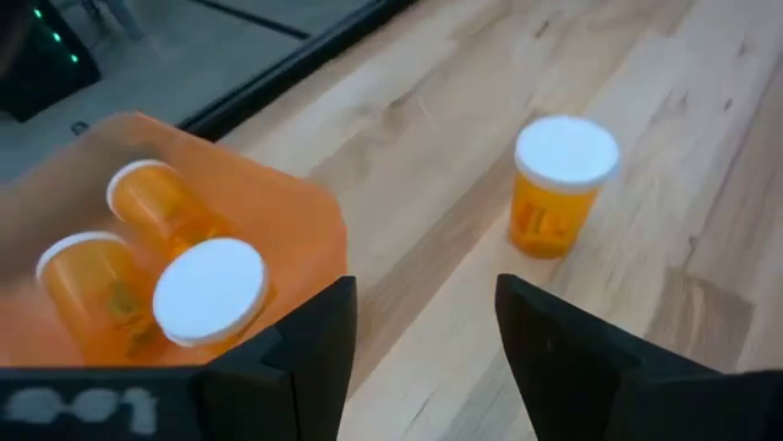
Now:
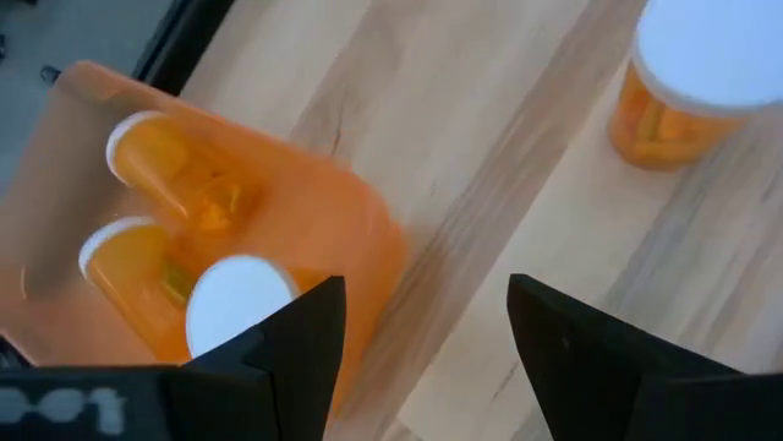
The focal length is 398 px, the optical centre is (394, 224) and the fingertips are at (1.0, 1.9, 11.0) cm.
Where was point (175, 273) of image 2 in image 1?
[126, 297]
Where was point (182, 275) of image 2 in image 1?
[132, 298]
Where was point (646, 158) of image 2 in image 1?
[533, 247]
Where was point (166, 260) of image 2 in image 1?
[124, 283]
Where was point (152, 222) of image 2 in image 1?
[125, 245]
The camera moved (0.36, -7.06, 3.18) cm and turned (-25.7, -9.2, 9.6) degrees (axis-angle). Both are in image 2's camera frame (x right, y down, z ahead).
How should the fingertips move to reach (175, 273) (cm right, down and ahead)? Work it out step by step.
Match in image 1: (126, 297)
Lens distortion: small
Corrected for the turn = (126, 297) rotated by (25.7, 9.2, -9.6) degrees = (211, 153)
Disparity in y = 153 − 273 = -120 px
Pixels from centre = 153 − 224 = -71 px
Depth = (focal length × move down − pixels from centre × move ahead) ÷ disparity = (398 × (-7.06) − (-71) × 3.18) ÷ (-120) = (-2809.88 − (-225.78)) ÷ (-120) = -2584.1 ÷ (-120) = 21.5 cm
Right of the camera = (x − centre x) × depth ÷ focal length = (175 − 394) × 21.5 ÷ 398 = -11.8 cm
Down from the camera = (y − centre y) × depth ÷ focal length = (273 − 224) × 21.5 ÷ 398 = 2.6 cm
From the fingertips = (right, down, depth) − fingertips = (-11.8, 2.6, 21.5) − (1.0, 1.9, 11.0) = (-12.8, 0.7, 10.5) cm
Between the fingers? no
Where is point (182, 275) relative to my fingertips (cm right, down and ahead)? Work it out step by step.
Match in image 1: (132, 298)
Lens distortion: small
Corrected for the turn = (132, 298) rotated by (25.7, 9.2, -9.6) degrees = (216, 153)
Disparity in y = 153 − 275 = -122 px
Pixels from centre = 153 − 224 = -71 px
Depth = (focal length × move down − pixels from centre × move ahead) ÷ disparity = (398 × (-7.06) − (-71) × 3.18) ÷ (-122) = (-2809.88 − (-225.78)) ÷ (-122) = -2584.1 ÷ (-122) = 21.2 cm
Right of the camera = (x − centre x) × depth ÷ focal length = (182 − 394) × 21.2 ÷ 398 = -11.3 cm
Down from the camera = (y − centre y) × depth ÷ focal length = (275 − 224) × 21.2 ÷ 398 = 2.7 cm
From the fingertips = (right, down, depth) − fingertips = (-11.3, 2.7, 21.2) − (1.0, 1.9, 11.0) = (-12.3, 0.8, 10.2) cm
Between the fingers? no
